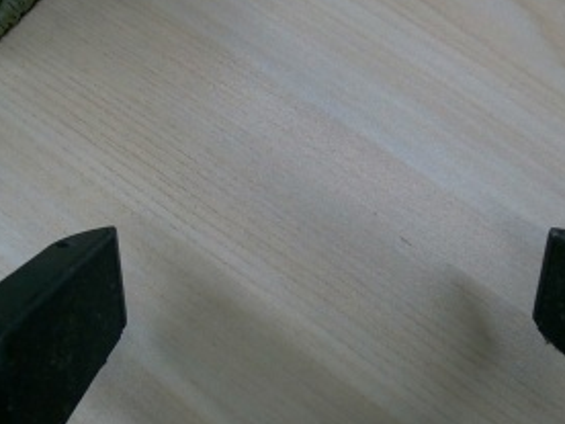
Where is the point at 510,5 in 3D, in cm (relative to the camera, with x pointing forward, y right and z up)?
(13.2, 6.9, 6.2)

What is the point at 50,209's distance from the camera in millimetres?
117

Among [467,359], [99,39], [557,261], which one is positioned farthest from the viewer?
[99,39]

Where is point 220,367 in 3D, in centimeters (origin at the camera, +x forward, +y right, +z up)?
(10.7, -1.5, -3.8)

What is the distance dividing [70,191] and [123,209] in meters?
0.01

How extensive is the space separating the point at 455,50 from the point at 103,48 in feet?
0.34

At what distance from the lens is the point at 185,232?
0.379ft

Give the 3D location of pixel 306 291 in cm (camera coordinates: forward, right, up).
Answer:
(11.2, 0.6, -2.0)

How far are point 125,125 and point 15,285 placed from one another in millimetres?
68

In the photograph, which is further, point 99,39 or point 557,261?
point 99,39

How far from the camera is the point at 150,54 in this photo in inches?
5.07

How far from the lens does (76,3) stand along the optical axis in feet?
0.44

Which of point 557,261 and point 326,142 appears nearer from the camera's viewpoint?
point 557,261

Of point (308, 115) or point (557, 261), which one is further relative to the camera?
point (308, 115)

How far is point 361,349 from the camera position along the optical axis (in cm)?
10.8

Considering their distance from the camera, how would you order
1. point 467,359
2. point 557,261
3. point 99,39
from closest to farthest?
point 557,261 < point 467,359 < point 99,39

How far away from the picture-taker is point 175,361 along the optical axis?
0.353 ft

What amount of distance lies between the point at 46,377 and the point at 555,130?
0.13 m

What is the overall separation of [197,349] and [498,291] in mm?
77

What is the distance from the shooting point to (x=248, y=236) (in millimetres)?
115

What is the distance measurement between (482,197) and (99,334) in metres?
0.10

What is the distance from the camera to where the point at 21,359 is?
0.190 feet

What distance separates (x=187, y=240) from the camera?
0.12 meters
